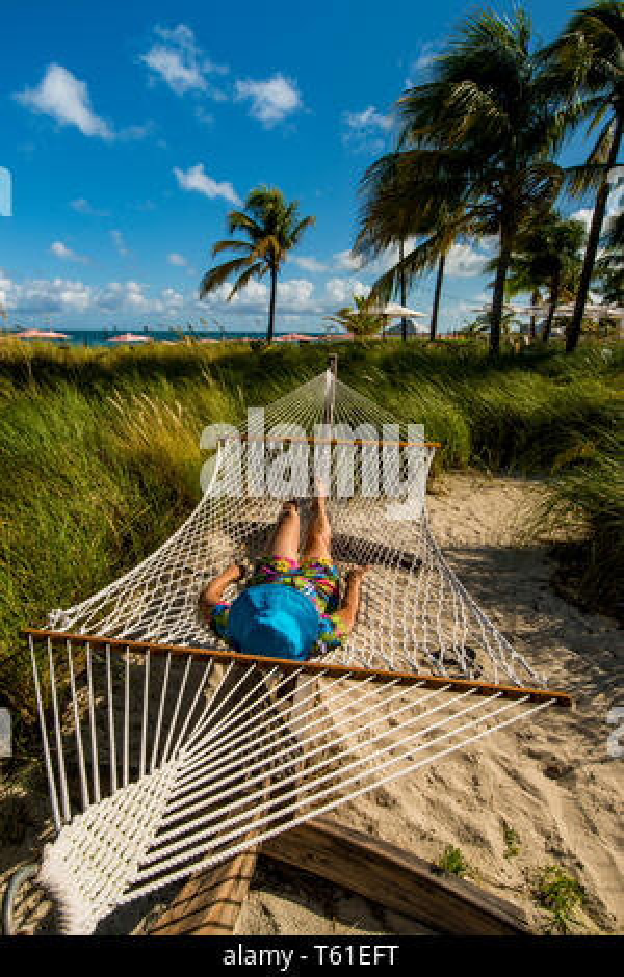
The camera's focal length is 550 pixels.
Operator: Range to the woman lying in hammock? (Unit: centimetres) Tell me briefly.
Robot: The woman lying in hammock lies at roughly 193 cm from the camera.
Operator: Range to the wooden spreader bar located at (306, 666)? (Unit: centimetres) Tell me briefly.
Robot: The wooden spreader bar located at (306, 666) lies at roughly 148 cm from the camera.
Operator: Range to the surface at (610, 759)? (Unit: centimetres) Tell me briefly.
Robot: The surface at (610, 759) lies at roughly 192 cm from the camera.
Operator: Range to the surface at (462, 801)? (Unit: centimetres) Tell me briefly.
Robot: The surface at (462, 801) lies at roughly 179 cm from the camera.
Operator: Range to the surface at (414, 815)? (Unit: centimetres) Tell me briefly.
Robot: The surface at (414, 815) lies at roughly 174 cm from the camera.
